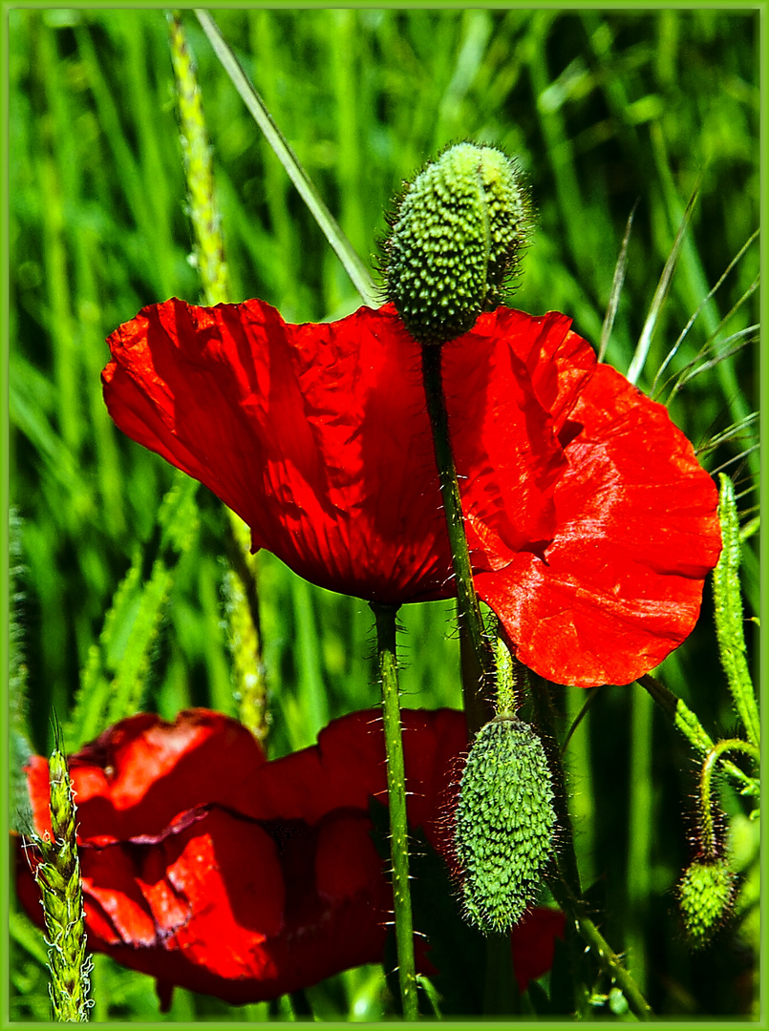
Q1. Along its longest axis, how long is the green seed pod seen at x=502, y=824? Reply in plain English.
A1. From one end to the other, the green seed pod seen at x=502, y=824 is roughly 2.3 centimeters.

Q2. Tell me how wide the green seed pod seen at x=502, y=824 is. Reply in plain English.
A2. The real-world width of the green seed pod seen at x=502, y=824 is close to 1.0 centimeters.

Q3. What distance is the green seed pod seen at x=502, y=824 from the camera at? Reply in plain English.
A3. In camera coordinates, the green seed pod seen at x=502, y=824 has a depth of 18.5 centimeters.

